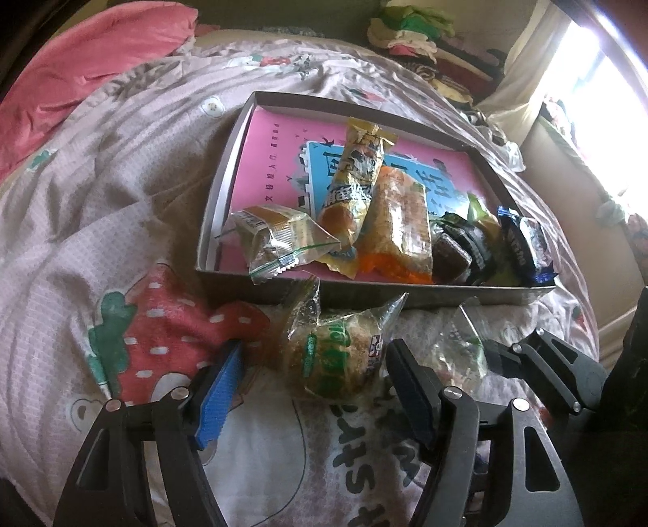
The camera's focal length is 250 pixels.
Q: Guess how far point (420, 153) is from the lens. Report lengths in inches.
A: about 10.2 in
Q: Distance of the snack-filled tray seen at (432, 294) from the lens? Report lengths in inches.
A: about 5.2 in
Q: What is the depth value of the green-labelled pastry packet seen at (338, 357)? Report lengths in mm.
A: about 97 mm
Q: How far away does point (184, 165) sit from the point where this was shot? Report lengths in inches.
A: about 6.2 in
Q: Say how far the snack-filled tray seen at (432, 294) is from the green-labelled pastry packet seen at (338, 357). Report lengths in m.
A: about 0.070 m
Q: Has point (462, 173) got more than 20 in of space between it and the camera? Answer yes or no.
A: no
